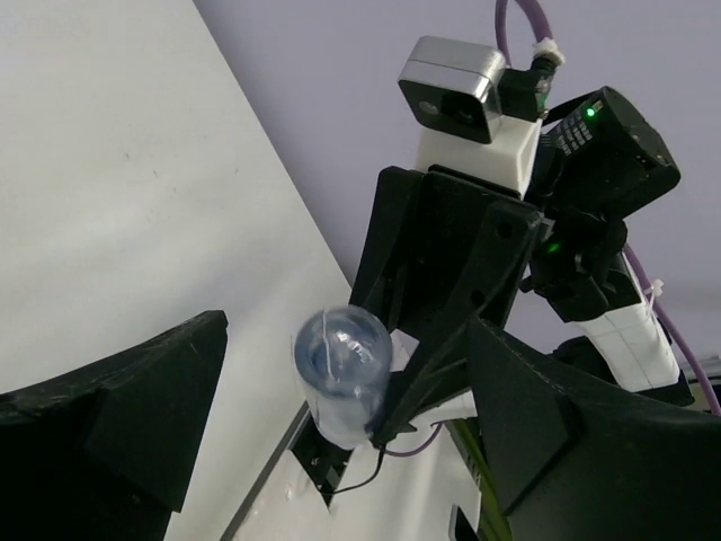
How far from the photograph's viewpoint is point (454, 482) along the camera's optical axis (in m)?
0.99

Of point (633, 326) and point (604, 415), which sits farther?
point (633, 326)

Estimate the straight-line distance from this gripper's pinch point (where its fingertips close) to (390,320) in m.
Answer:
0.10

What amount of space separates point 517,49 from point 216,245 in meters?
0.50

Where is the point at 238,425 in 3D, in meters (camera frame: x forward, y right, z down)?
(0.534, -0.148, 0.182)

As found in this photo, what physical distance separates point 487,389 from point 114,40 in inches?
24.78

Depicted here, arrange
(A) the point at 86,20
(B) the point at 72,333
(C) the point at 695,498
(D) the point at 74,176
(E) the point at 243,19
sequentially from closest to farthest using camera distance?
1. (C) the point at 695,498
2. (B) the point at 72,333
3. (D) the point at 74,176
4. (A) the point at 86,20
5. (E) the point at 243,19

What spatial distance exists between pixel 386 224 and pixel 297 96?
61.1 cm

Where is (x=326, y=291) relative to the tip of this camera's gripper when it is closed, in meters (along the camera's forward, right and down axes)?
(0.631, -0.055, 0.013)

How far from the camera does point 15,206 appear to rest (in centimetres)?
39.4

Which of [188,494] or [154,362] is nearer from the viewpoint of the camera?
[154,362]

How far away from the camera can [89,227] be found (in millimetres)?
447

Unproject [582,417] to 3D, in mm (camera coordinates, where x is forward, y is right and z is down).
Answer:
(70, 36, 23)

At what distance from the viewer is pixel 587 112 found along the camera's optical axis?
0.781 ft

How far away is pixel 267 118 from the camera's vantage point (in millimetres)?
788

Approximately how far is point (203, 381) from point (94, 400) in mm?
54

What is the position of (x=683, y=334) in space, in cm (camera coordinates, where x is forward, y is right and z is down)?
(74.3, 54.8, 10.1)

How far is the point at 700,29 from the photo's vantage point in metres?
0.55

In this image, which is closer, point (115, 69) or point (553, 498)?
point (553, 498)

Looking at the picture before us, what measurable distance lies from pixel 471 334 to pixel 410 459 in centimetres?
79.4

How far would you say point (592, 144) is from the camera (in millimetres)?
238

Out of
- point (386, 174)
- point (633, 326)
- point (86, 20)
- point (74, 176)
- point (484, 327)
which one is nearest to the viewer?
point (484, 327)

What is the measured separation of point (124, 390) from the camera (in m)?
0.09

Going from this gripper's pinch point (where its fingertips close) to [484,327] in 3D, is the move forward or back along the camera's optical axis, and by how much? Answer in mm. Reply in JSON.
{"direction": "back", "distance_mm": 21}

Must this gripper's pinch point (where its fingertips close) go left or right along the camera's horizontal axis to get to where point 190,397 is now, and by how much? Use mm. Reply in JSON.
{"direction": "left", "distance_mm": 40}

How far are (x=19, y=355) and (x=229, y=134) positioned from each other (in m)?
0.43

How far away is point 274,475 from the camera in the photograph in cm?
55.3
